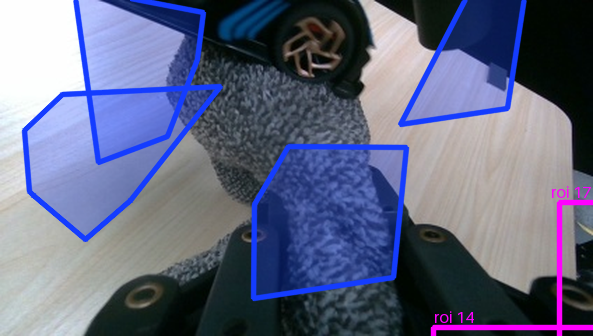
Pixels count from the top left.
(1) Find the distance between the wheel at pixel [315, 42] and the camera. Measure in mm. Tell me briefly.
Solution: Approximately 80 mm.
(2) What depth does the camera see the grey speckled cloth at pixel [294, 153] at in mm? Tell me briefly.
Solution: I'd estimate 78 mm.
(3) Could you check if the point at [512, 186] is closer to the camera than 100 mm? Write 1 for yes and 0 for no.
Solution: 0
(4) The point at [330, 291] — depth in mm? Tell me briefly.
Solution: It's 63 mm away.
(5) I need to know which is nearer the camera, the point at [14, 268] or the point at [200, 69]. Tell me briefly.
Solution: Closer: the point at [200, 69]
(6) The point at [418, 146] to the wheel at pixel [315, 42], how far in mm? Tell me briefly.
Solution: approx 176 mm
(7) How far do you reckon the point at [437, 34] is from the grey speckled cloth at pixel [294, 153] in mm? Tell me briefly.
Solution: Somewhere around 69 mm.
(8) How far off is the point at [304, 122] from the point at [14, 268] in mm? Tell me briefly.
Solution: It's about 134 mm.
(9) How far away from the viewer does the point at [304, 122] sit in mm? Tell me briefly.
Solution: Roughly 78 mm from the viewpoint.
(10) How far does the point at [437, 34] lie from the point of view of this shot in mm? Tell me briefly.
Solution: It's 103 mm away.
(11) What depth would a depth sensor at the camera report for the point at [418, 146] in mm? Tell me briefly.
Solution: 231 mm, roughly.
